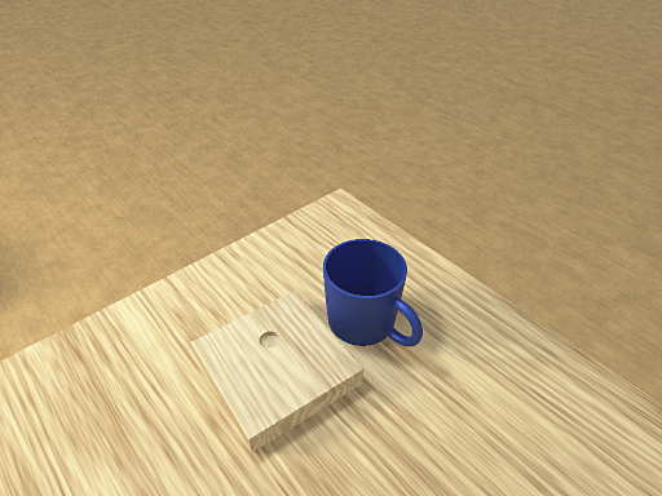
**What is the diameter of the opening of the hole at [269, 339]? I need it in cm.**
2.0 cm

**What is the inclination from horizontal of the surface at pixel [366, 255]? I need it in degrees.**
87 deg

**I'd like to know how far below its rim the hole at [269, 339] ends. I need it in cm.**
0.7 cm

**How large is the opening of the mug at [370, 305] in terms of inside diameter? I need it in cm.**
7.6 cm

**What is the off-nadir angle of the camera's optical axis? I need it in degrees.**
47 deg

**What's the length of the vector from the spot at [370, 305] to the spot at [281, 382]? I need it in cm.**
10.7 cm

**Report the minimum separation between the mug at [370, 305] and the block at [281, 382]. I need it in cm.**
1.0 cm

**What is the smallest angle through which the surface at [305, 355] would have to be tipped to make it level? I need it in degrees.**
0 deg

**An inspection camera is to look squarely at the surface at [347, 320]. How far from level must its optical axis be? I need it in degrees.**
4 deg

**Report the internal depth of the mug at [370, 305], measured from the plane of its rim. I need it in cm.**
7.5 cm

